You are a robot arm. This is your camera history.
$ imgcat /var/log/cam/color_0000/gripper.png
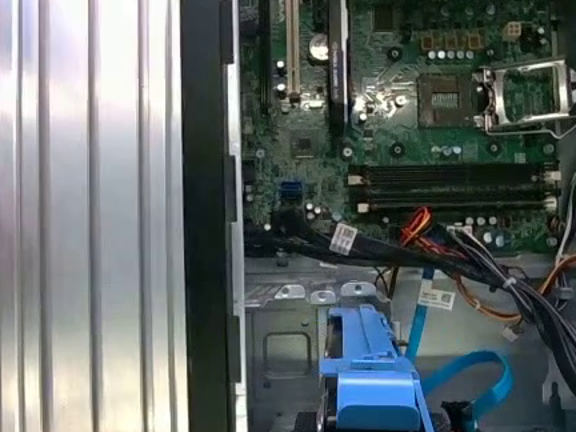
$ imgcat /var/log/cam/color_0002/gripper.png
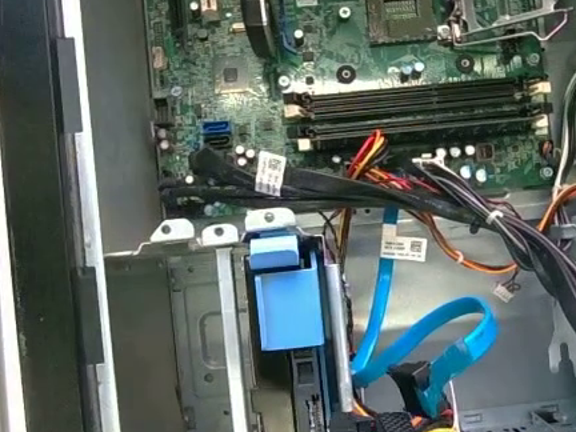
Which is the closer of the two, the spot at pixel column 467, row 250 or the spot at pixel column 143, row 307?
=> the spot at pixel column 143, row 307
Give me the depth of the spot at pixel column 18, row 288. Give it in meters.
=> approx. 0.173 metres
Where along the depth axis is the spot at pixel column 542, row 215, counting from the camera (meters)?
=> approx. 0.321 metres
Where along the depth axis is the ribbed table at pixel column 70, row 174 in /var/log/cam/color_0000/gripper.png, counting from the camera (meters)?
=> approx. 0.439 metres
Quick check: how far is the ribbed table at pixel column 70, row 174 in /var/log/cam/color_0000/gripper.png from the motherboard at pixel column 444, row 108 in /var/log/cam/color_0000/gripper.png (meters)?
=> approx. 0.301 metres
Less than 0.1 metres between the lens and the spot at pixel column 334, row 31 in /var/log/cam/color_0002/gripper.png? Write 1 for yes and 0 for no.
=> 0
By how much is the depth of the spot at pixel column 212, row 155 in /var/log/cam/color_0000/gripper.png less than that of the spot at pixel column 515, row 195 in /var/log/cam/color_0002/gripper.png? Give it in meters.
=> 0.072 metres
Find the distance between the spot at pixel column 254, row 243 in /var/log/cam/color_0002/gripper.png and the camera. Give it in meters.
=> approx. 0.183 metres
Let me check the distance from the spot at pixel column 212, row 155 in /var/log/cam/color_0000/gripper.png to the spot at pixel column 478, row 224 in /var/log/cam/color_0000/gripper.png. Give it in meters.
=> approx. 0.230 metres
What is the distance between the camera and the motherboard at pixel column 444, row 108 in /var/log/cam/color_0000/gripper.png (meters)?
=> approx. 0.404 metres
